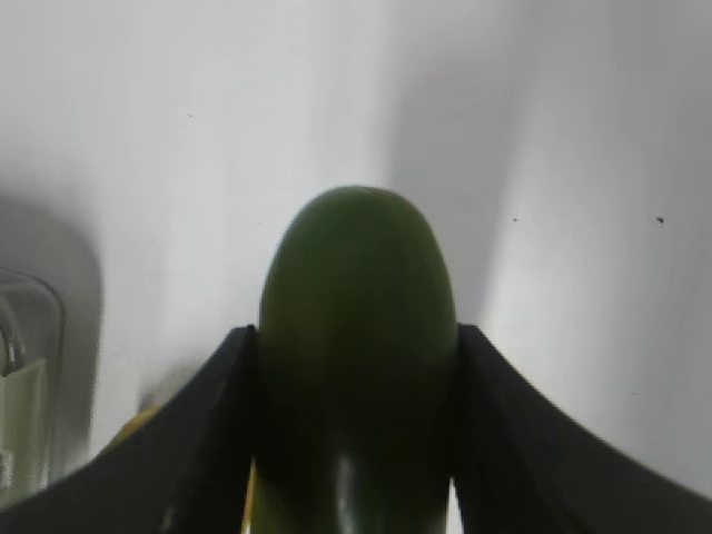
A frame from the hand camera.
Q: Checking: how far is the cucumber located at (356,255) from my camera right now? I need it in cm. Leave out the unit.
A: 9.9
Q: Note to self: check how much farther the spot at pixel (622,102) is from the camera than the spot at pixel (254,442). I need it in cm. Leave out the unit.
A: 8.1
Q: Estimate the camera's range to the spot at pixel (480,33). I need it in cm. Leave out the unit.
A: 18.9
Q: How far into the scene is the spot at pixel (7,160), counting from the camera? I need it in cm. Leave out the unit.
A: 24.5
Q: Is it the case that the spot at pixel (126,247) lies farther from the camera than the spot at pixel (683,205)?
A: yes
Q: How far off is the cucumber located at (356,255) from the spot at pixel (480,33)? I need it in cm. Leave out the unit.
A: 12.4
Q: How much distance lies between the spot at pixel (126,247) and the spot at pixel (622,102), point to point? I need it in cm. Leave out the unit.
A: 20.4
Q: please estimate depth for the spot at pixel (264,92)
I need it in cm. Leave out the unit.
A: 21.1
